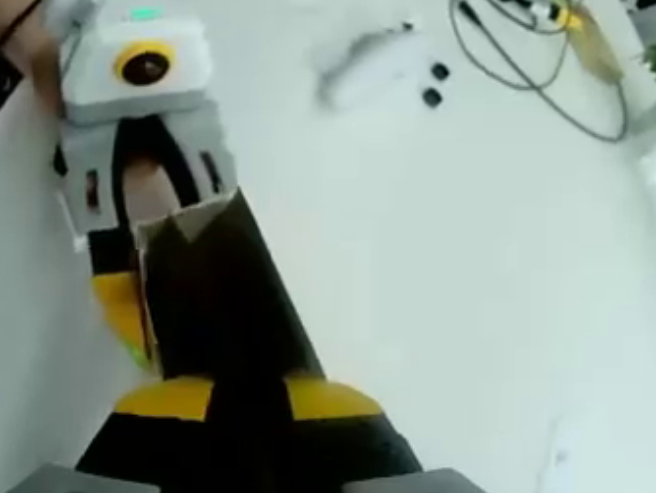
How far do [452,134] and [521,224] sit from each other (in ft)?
0.39

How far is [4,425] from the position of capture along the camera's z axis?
7.45 inches

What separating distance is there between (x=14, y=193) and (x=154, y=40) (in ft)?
0.56

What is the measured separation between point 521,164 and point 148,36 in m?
0.42

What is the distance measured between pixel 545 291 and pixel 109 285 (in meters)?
0.41

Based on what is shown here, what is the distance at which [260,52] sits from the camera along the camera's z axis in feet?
1.11

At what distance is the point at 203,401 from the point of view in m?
0.10

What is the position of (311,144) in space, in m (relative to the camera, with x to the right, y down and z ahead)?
(-0.012, -0.082, 0.331)

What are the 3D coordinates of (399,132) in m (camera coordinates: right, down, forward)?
(0.069, -0.103, 0.374)

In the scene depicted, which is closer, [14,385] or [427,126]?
[14,385]

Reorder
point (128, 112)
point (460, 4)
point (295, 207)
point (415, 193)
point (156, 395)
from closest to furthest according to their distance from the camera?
point (156, 395)
point (128, 112)
point (295, 207)
point (415, 193)
point (460, 4)

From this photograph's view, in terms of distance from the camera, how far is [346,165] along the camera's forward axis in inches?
13.37

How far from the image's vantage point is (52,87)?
8.00 inches

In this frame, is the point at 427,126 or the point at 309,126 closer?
the point at 309,126

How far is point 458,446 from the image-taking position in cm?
31.5

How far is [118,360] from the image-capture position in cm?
23.3

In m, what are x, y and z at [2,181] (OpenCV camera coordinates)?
(-0.224, -0.039, 0.223)

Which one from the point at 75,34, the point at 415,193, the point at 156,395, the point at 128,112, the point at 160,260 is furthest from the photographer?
the point at 415,193

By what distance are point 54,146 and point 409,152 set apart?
0.30 meters

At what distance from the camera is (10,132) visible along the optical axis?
232 mm

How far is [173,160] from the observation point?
0.673 feet

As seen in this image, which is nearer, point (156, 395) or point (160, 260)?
point (156, 395)

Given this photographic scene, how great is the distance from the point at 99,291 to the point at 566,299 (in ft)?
1.47
